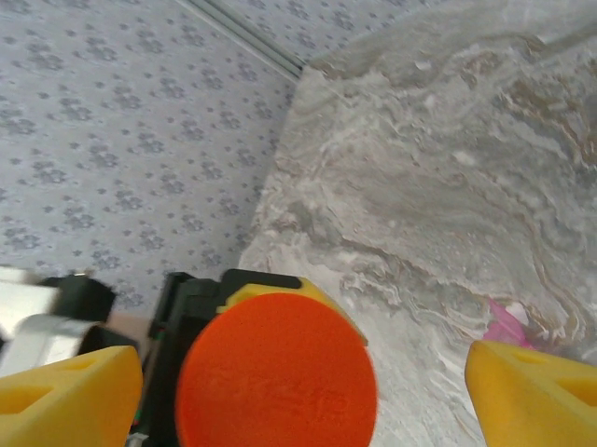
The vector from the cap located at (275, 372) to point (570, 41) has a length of 0.447 meters.
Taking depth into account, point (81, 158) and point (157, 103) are 0.171 meters apart.
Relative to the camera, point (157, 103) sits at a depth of 0.693 meters.
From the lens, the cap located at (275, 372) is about 0.090 meters away.
